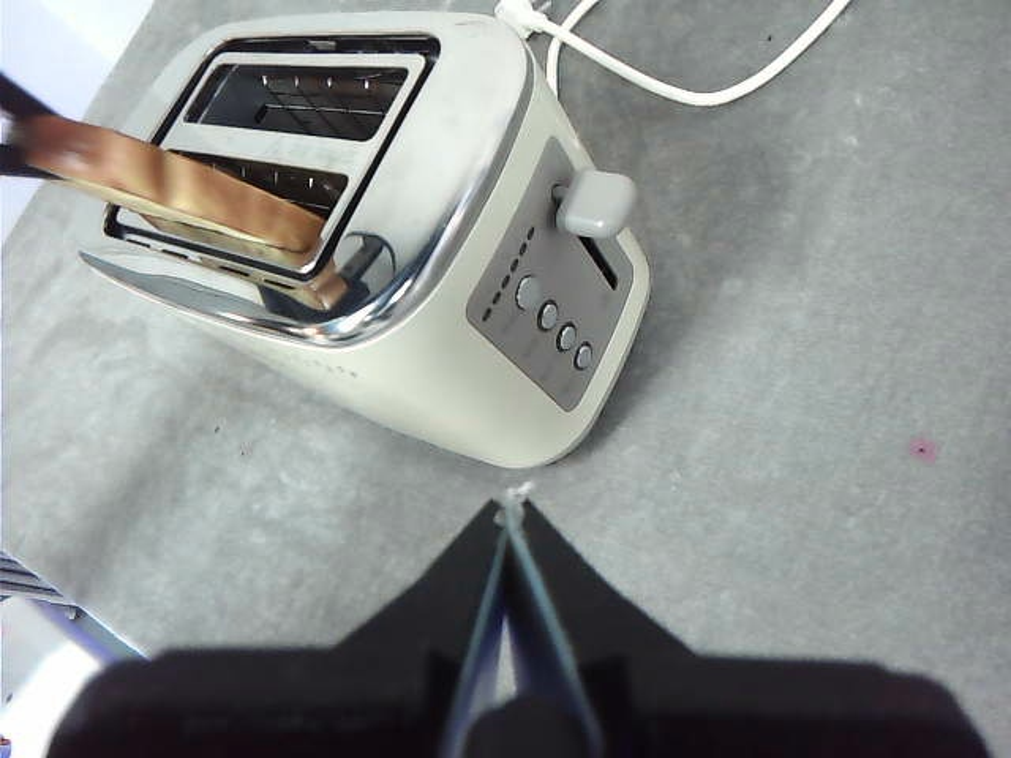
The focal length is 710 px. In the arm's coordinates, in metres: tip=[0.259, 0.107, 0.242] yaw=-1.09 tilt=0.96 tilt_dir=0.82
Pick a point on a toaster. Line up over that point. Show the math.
Toaster: pixel (465, 300)
Spot straight below the gripper: (734, 673)
Gap right in the picture ~ -0.056 m
Gap up in the picture ~ 0.111 m
Picture right, in the arm's axes = (cos(yaw), sin(yaw)) = (cos(-1.09), sin(-1.09)) = (0.462, -0.887)
Picture up, in the arm's axes = (-sin(yaw), cos(yaw)) = (0.887, 0.462)
Move = gap right * picture right + gap up * picture up = -0.056 * (0.462, -0.887) + 0.111 * (0.887, 0.462) = (0.073, 0.101) m
Target = tip + move = (0.259, 0.107) + (0.073, 0.101) = (0.332, 0.208) m
Length of the move = sqrt(0.073**2 + 0.101**2) = 0.125 m
Already lined up (within 0.02 m)? 0.125 >= 0.02, so no
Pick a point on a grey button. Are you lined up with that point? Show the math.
Grey button: pixel (585, 356)
Spot straight below the gripper: (734, 673)
Gap right in the picture ~ -0.040 m
Gap up in the picture ~ 0.135 m
Picture right, in the arm's axes = (cos(yaw), sin(yaw)) = (cos(-1.09), sin(-1.09)) = (0.462, -0.887)
Picture up, in the arm's axes = (-sin(yaw), cos(yaw)) = (0.887, 0.462)
Move = gap right * picture right + gap up * picture up = -0.040 * (0.462, -0.887) + 0.135 * (0.887, 0.462) = (0.101, 0.098) m
Target = tip + move = (0.259, 0.107) + (0.101, 0.098) = (0.360, 0.205) m
Length of the move = sqrt(0.101**2 + 0.098**2) = 0.141 m
Lined up (within 0.02 m)? 0.141 >= 0.02, so no
